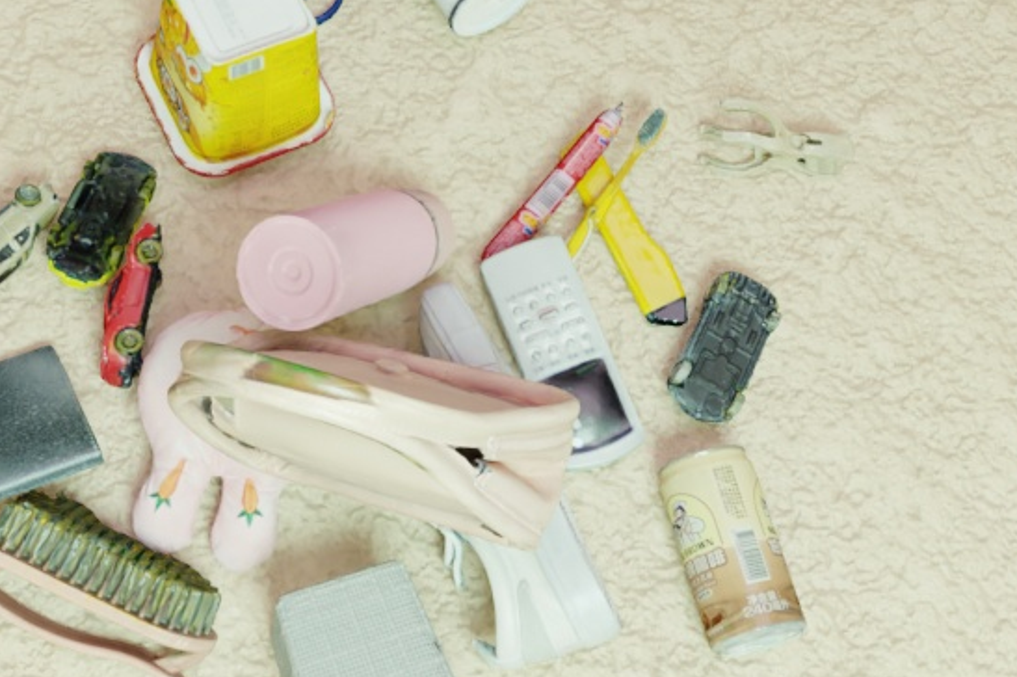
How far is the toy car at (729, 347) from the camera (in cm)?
109.3
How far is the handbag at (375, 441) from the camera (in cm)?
88.3
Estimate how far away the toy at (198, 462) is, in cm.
103.1
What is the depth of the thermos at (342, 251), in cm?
102.5
